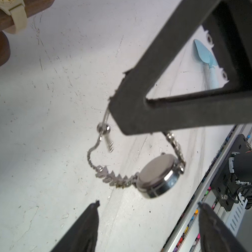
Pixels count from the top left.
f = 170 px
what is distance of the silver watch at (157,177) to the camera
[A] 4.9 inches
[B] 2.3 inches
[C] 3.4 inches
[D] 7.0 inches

[C] 3.4 inches

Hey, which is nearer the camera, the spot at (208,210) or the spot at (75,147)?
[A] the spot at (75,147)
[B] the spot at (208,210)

[B] the spot at (208,210)

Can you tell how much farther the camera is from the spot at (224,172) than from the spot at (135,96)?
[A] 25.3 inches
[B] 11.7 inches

[B] 11.7 inches

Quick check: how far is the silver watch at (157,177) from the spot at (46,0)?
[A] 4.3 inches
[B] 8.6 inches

[B] 8.6 inches

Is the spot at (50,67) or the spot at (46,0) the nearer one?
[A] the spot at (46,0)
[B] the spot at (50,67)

[A] the spot at (46,0)

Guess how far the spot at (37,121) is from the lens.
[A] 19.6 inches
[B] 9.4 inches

[B] 9.4 inches

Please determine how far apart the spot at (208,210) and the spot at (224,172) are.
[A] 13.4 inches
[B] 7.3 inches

[A] 13.4 inches

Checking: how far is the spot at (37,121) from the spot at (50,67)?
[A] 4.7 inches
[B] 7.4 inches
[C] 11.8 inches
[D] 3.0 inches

[D] 3.0 inches

